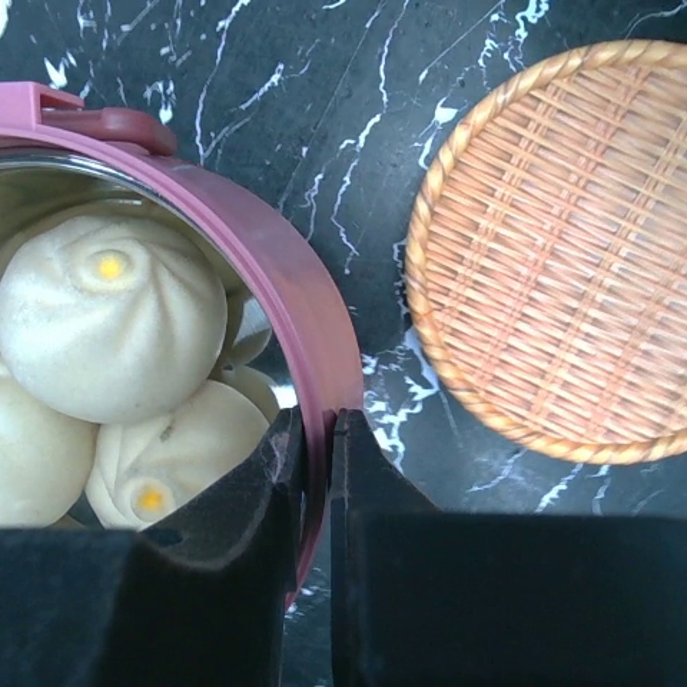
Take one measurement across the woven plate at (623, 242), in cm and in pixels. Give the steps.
True size ~ 17.6 cm
Opposite edges: (623, 42), (623, 463)
Size in pixels = 463 - 42 = 421 px
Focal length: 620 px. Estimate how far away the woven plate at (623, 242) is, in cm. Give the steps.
Distance = focal length * true size / size in pixels = 620 * 17.6 / 421 = 25.9 cm
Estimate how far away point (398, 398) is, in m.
0.31
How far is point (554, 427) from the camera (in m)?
0.28
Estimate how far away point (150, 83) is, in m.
0.29
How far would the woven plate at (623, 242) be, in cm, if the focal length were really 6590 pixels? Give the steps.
Distance = focal length * true size / size in pixels = 6590 * 17.6 / 421 = 275.5 cm
